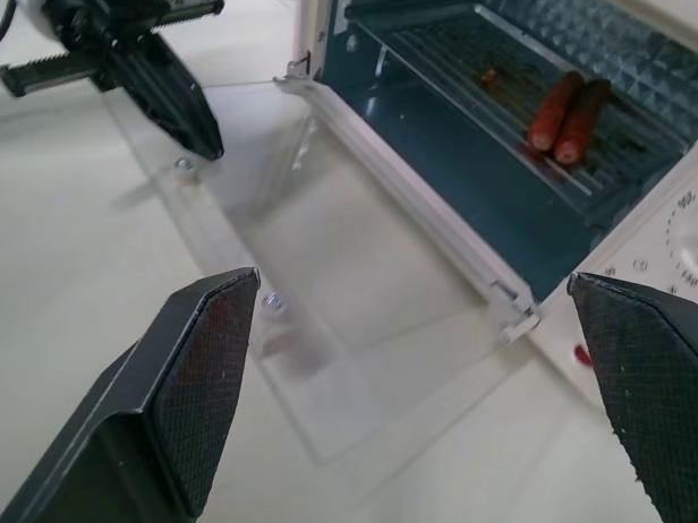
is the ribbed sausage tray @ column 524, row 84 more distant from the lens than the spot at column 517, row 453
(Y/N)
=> Y
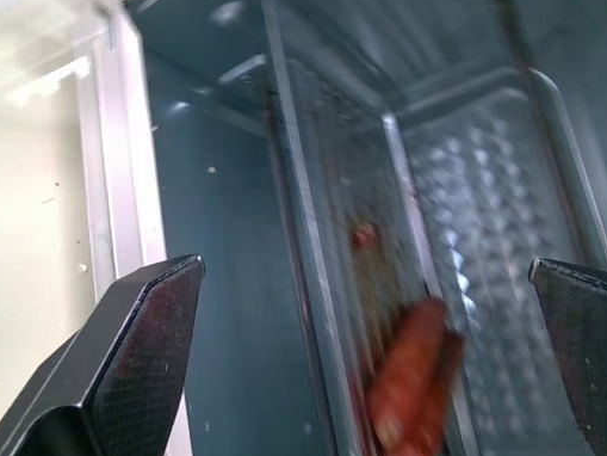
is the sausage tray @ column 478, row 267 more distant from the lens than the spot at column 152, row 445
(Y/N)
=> Y
